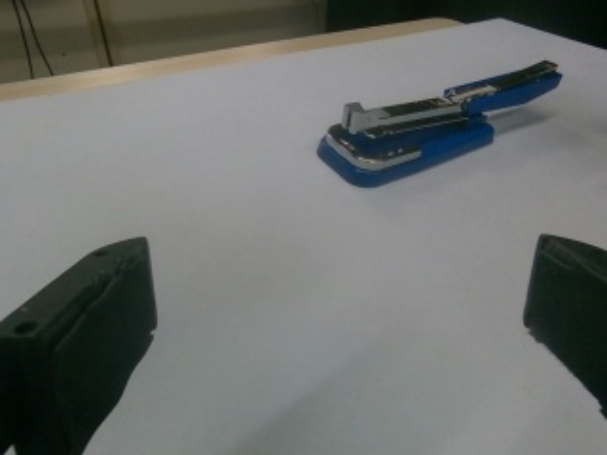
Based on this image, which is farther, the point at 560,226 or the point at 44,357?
the point at 560,226

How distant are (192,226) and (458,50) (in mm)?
400

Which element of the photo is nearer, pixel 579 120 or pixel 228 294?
pixel 228 294

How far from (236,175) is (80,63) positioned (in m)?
1.306

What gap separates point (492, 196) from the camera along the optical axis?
261 millimetres

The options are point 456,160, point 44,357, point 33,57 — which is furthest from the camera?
point 33,57

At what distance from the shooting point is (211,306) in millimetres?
184

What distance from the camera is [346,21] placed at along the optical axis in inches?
55.25

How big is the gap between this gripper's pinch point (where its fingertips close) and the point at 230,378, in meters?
0.078

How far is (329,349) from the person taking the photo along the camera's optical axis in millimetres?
172

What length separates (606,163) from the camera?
0.300 m

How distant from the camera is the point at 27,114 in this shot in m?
0.303

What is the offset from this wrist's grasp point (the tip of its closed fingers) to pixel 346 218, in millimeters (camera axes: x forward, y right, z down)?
(122, 16, -12)

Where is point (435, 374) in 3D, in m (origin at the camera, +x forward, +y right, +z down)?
(0.166, 0.053, 0.059)

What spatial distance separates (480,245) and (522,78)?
0.176m

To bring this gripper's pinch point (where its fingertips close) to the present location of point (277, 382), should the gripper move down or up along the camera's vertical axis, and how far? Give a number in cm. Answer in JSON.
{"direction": "down", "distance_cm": 5.3}

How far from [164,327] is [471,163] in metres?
0.227

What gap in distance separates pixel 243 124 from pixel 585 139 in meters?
0.269

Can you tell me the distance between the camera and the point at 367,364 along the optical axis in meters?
0.167

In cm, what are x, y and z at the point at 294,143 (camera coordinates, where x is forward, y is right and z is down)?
(29.5, -0.6, -6.0)

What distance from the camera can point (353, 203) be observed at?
246mm

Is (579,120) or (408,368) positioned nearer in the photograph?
(408,368)

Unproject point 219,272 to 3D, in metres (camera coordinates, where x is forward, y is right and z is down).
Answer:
(0.200, -0.041, 0.022)

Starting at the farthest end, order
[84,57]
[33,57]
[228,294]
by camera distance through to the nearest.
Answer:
[84,57], [33,57], [228,294]

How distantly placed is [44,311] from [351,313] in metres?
0.140

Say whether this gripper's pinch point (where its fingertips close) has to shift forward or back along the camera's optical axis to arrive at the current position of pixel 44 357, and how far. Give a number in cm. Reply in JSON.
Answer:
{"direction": "back", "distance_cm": 5.6}

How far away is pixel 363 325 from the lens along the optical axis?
0.596 ft
